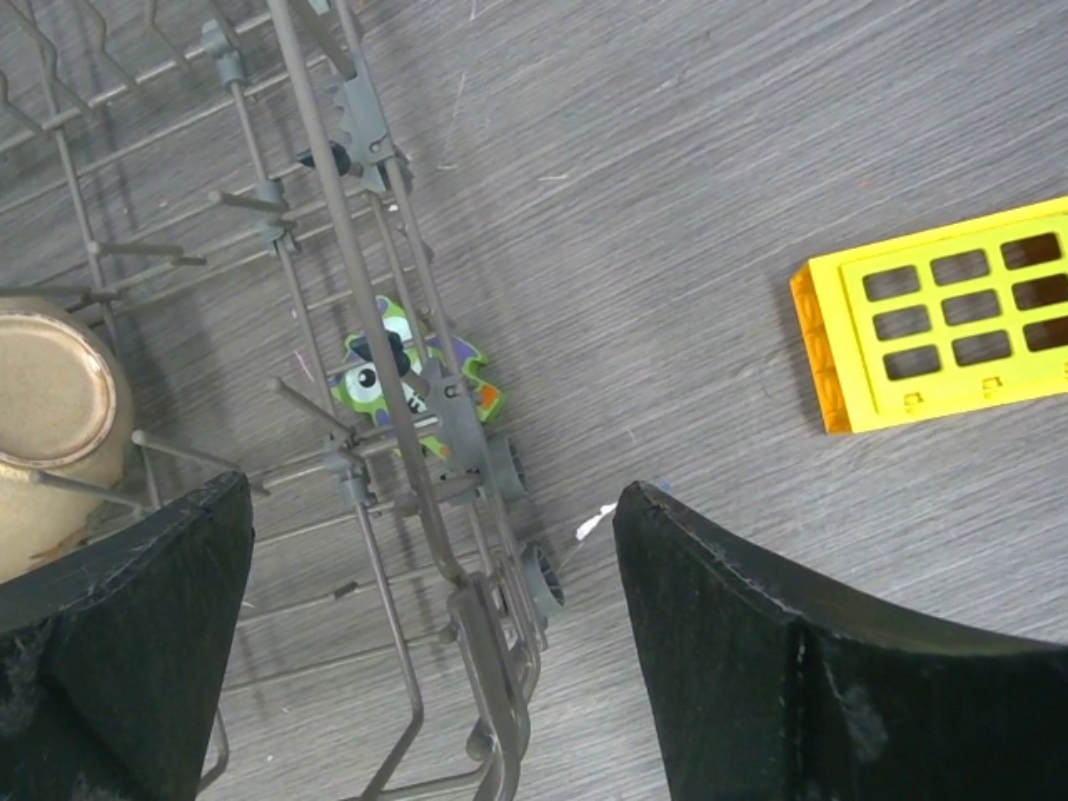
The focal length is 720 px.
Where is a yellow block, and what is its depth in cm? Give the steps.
Position in the image: (983, 312)
Endpoints: (957, 224), (1000, 404)
Apparent size = sqrt((1000 - 957)**2 + (404 - 224)**2) = 185 px
Real size ~ 6.3 cm
Depth = focal length * real size / apparent size = 720 * 6.3 / 185 = 24.5 cm
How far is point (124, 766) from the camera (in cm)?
9.1
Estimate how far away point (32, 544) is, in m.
0.257
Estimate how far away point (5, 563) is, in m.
0.258
